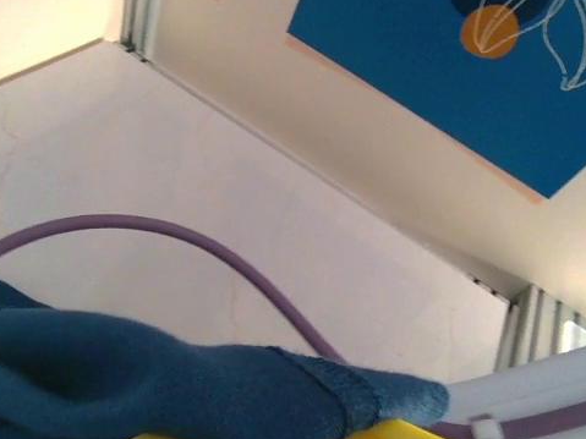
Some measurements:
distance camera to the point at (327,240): 62.4 centimeters
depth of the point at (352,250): 62.9 centimeters
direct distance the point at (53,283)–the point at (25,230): 6.0 centimeters
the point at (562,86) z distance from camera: 55.5 centimeters
